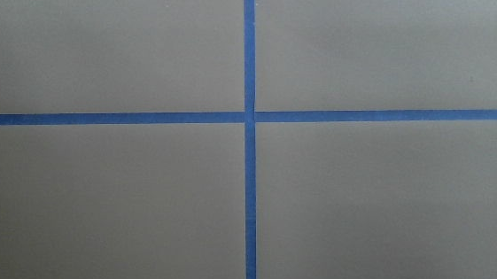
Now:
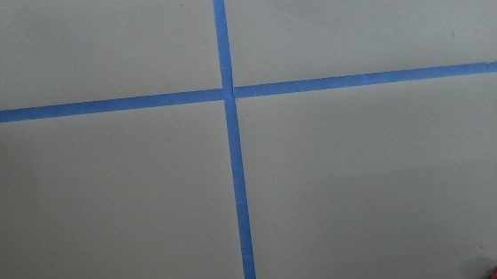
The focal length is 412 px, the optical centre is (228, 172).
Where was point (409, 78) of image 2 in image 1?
[422, 118]
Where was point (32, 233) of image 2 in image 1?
[62, 225]
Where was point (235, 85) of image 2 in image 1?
[256, 110]
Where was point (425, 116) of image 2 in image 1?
[433, 156]
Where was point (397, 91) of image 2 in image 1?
[409, 130]
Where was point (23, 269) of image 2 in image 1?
[51, 256]
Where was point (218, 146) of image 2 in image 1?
[234, 165]
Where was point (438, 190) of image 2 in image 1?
[436, 227]
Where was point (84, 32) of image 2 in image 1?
[123, 48]
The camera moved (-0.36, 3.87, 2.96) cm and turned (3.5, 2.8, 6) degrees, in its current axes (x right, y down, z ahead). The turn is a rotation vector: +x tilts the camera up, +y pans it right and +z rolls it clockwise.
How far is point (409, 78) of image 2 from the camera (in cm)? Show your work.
Same point in image 1: (422, 118)
Lens distortion: small
Corrected for the turn = (422, 118) rotated by (-3.5, -2.8, -6) degrees = (391, 126)
Shift in y = 126 − 78 = 48 px
Pixels from centre = 126 − 172 = -46 px
Depth = (focal length × move down − pixels from centre × move ahead) / shift = (412 × 3.87 − (-46) × 2.96) / 48 = (1594.44 − (-136.16)) / 48 = 1730.6 / 48 = 36.1 cm
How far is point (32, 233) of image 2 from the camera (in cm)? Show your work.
Same point in image 1: (62, 225)
Lens distortion: small
Corrected for the turn = (62, 225) rotated by (-3.5, -2.8, -6) degrees = (44, 271)
Shift in y = 271 − 233 = 38 px
Pixels from centre = 271 − 172 = 99 px
Depth = (focal length × move down − pixels from centre × move ahead) / shift = (412 × 3.87 − 99 × 2.96) / 38 = (1594.44 − 293.04) / 38 = 1301.4 / 38 = 34.2 cm
